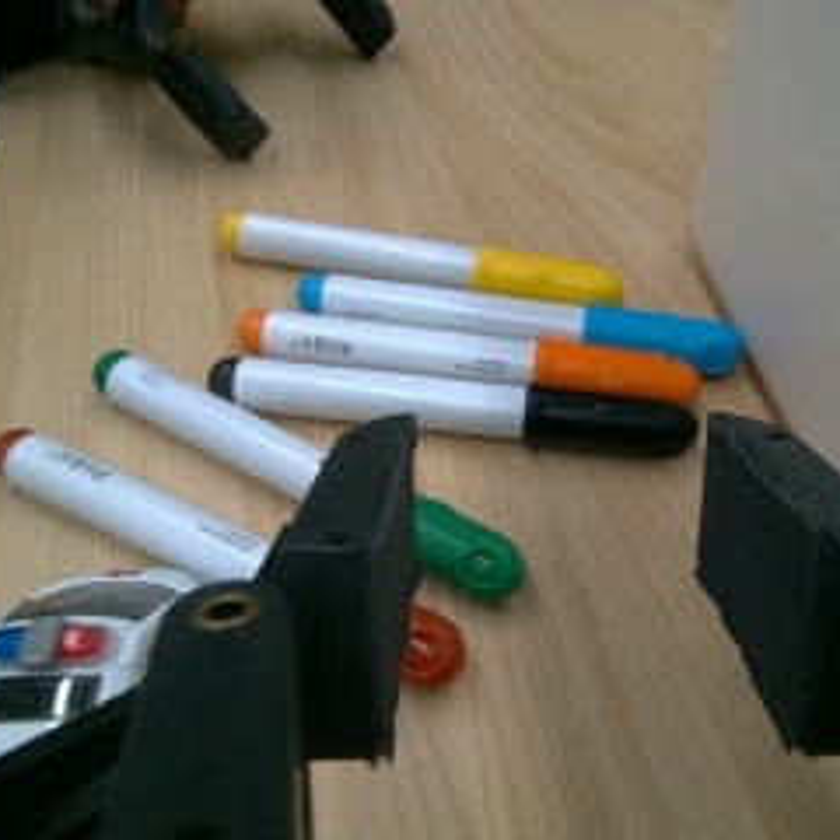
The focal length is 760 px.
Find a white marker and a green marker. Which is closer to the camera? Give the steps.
White marker: pixel (264, 236), depth ≈ 24.9 cm
Green marker: pixel (467, 554), depth ≈ 17.5 cm
Compare the depths: 17.5 < 24.9
Closer to the camera: green marker
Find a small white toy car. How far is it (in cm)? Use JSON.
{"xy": [61, 656], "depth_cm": 13.1}
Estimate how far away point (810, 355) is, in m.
0.191
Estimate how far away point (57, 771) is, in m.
0.060
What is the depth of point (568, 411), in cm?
20.3
